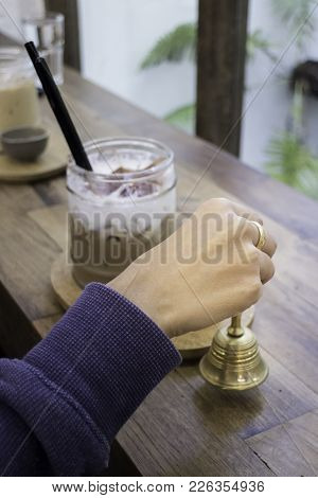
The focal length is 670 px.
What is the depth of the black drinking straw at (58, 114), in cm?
65.7
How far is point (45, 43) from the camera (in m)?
1.358
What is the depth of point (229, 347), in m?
0.565
